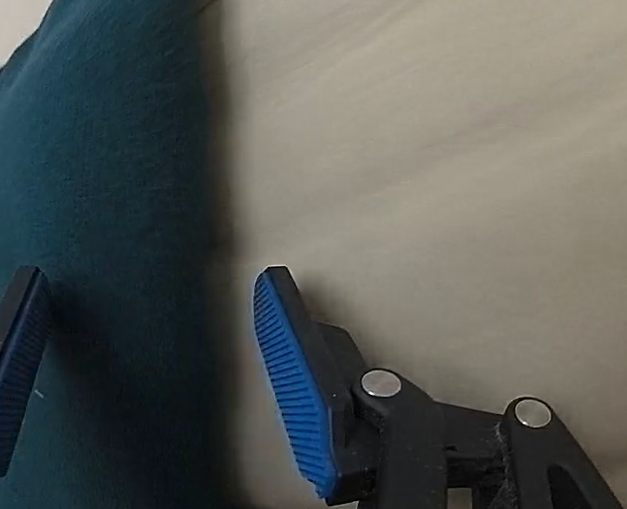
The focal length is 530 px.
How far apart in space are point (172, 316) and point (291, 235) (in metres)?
0.039

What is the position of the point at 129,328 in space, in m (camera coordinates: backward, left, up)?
(-0.139, 0.049, -0.021)

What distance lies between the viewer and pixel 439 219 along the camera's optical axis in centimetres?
11.7

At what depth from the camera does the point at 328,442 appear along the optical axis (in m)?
0.081

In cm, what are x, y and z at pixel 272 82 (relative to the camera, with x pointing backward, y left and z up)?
(-14.9, 1.1, 4.9)

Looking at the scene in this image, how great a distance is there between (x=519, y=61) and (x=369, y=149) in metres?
0.042

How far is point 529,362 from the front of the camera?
10.1 centimetres

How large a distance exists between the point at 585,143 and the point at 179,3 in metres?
0.134

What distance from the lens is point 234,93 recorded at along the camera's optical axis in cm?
15.8

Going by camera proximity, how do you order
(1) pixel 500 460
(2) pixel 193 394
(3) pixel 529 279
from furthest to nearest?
(2) pixel 193 394
(3) pixel 529 279
(1) pixel 500 460

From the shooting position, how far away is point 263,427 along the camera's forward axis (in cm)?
13.7

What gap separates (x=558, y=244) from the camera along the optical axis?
101mm

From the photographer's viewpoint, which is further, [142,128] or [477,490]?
[142,128]

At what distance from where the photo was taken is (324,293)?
0.132 metres

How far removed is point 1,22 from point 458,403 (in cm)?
36.9

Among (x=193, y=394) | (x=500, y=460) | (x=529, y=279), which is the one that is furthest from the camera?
(x=193, y=394)

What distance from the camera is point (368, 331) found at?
12.4 cm

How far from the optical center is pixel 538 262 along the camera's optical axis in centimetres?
10.3

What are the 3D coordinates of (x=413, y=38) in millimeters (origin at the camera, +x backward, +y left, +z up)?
(-124, -27, 51)

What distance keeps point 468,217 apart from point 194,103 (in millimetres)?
93

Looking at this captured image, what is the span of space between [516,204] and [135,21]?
12.8 centimetres

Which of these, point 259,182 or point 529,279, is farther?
point 259,182
